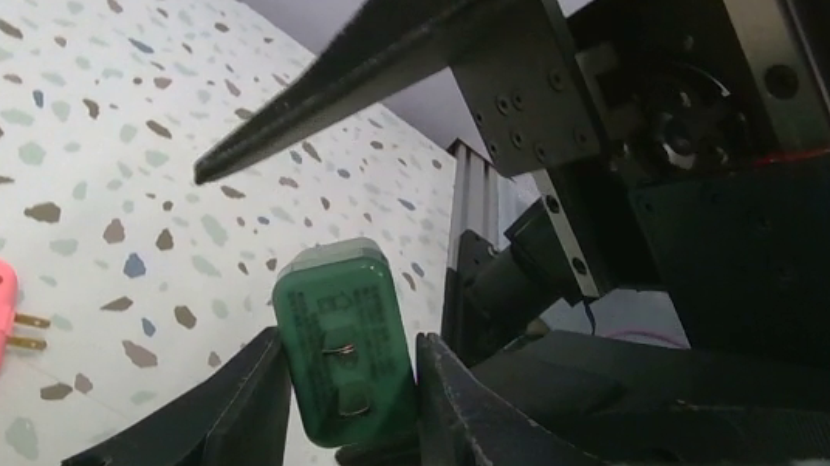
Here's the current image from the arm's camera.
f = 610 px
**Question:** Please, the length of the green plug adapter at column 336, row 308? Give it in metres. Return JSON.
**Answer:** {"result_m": 0.045}

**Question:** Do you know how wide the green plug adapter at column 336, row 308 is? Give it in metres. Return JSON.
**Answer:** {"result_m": 0.025}

